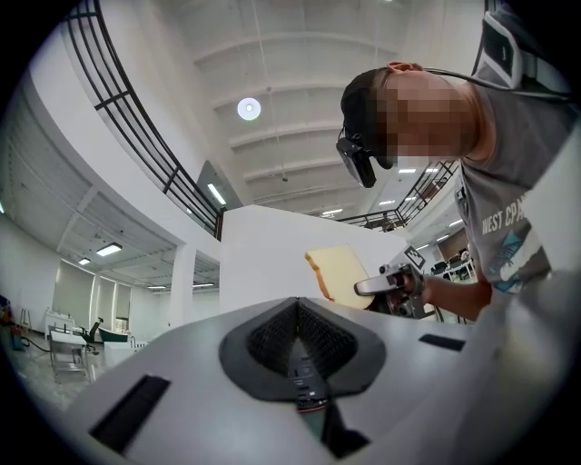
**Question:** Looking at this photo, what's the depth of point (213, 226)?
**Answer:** About 301.7 cm

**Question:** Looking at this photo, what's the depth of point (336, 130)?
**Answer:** About 425.1 cm

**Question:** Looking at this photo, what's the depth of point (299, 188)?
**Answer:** About 625.8 cm

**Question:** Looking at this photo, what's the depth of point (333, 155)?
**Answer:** About 519.2 cm

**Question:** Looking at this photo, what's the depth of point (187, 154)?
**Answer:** About 221.6 cm

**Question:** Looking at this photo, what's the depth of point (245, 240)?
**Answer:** About 279.8 cm

